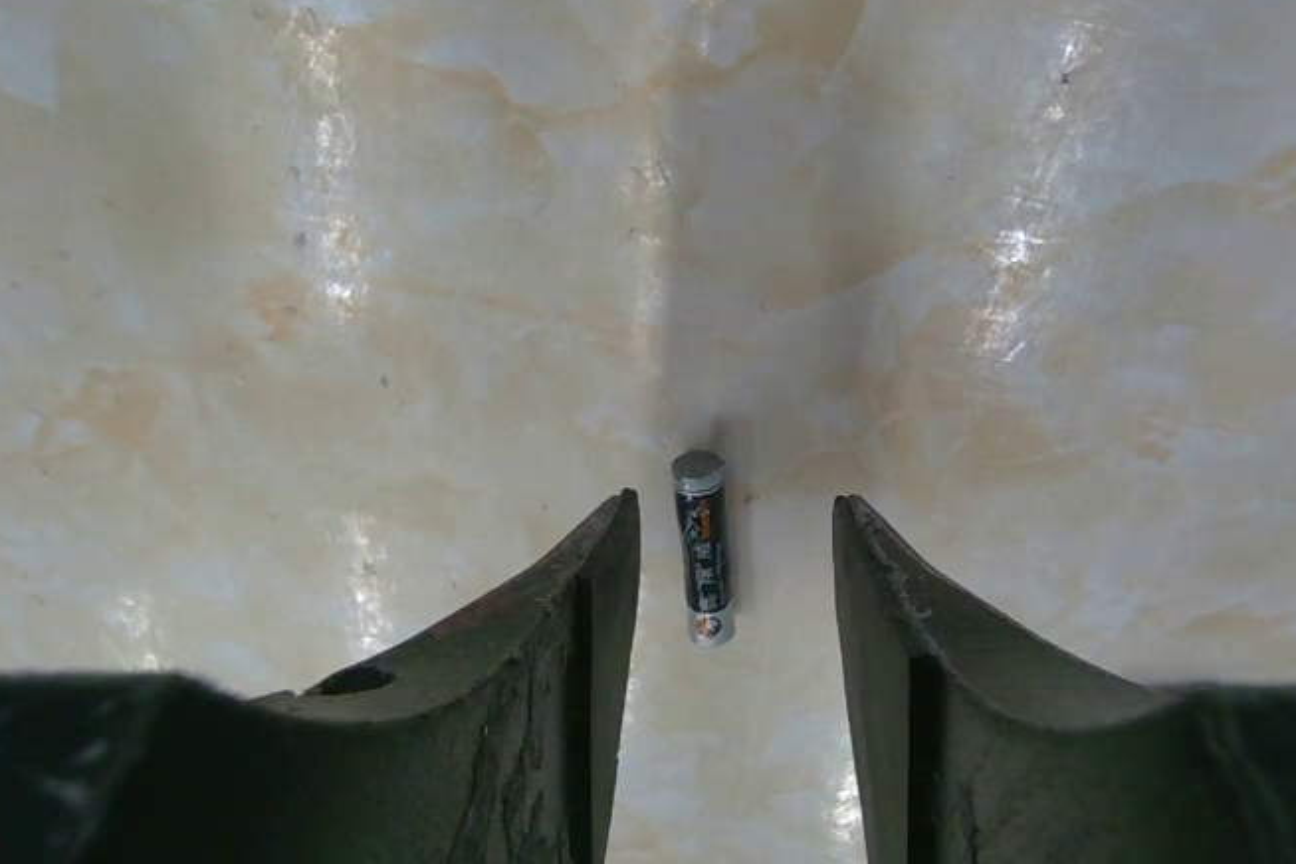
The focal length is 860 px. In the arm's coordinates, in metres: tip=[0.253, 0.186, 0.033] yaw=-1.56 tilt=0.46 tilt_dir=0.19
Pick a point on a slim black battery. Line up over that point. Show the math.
Slim black battery: at (702, 472)
Going straight down, the gripper lands at: (745, 456)
Error right in the image: about -0.008 m
Error up in the image: about -0.001 m
Image right, in the arm's axes = (cos(yaw), sin(yaw)) = (cos(-1.56), sin(-1.56)) = (0.011, -1.000)
Image up, in the arm's axes = (-sin(yaw), cos(yaw)) = (1.000, 0.011)
Move = error right * image right + error up * image up = -0.008 * (0.011, -1.000) + (-0.001) * (1.000, 0.011) = (-0.001, 0.008) m
New position = tip + move = (0.253, 0.186) + (-0.001, 0.008) = (0.252, 0.194) m
Distance to move = sqrt((-0.001)^2 + 0.008^2) = 0.008 m
Lined up to begin with (within 0.02 m)? 0.008 < 0.02, so yes
